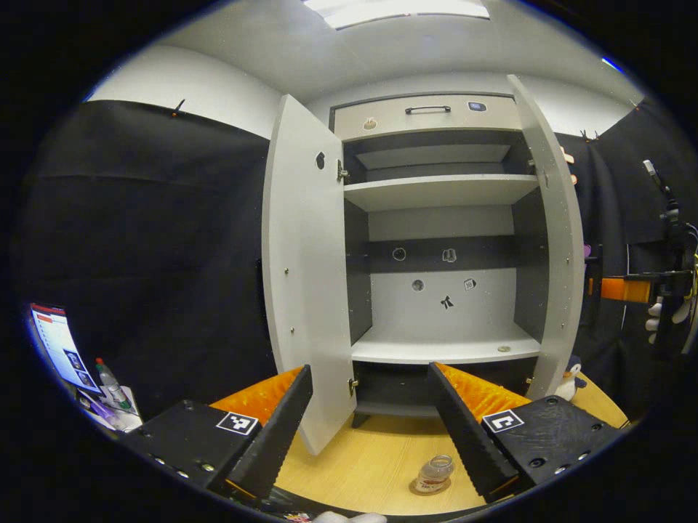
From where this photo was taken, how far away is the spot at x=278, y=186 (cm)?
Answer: 28.8 cm.
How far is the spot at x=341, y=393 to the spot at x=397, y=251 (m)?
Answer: 0.477 m.
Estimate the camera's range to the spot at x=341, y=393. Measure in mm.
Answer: 424 mm.
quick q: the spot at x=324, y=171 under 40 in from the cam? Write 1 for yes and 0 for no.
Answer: 1
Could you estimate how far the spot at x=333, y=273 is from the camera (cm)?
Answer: 43.8 cm.
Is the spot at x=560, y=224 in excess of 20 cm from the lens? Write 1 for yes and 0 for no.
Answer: 1
